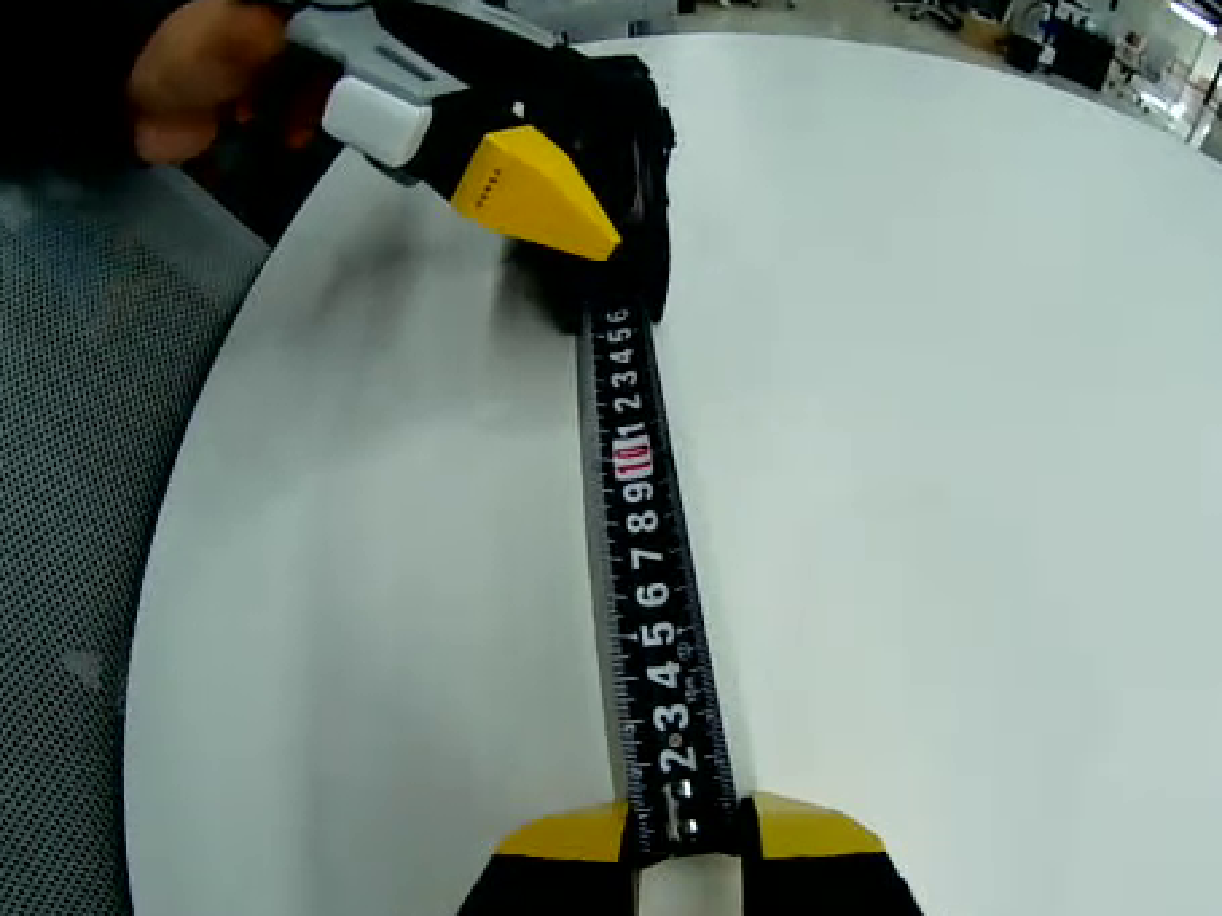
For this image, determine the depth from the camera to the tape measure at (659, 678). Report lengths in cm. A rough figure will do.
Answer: It's 13 centimetres away.
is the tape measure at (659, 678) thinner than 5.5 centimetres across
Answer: Yes.
